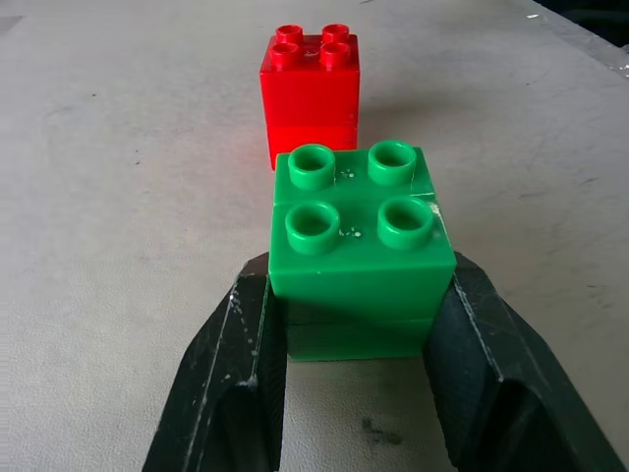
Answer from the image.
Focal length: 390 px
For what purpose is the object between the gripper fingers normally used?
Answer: It is normally used as a toy for building structures by joining pieces together.
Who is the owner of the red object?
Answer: The photo cannot show this.
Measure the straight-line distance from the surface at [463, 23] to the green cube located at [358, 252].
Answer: 9.0 inches
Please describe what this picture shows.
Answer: A green toy block with four studs is positioned between two black gripper fingers, with a red studded block behind it on a grey surface.
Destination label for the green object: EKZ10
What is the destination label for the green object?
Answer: The destination label for the green object is EKZ10.
